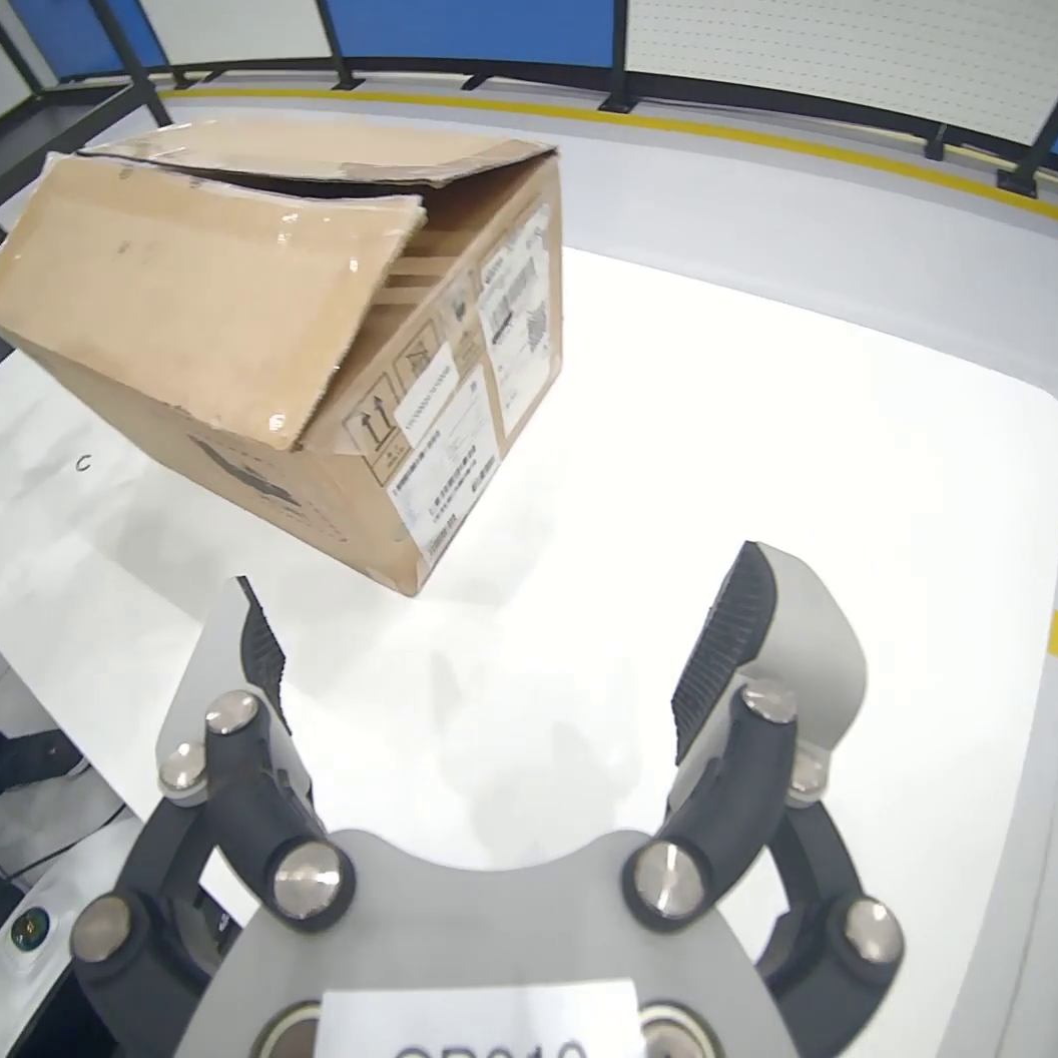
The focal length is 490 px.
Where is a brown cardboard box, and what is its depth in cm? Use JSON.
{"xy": [346, 358], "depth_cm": 21.6}
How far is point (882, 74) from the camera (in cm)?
144.5
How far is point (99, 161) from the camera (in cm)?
27.6
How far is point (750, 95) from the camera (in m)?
1.68
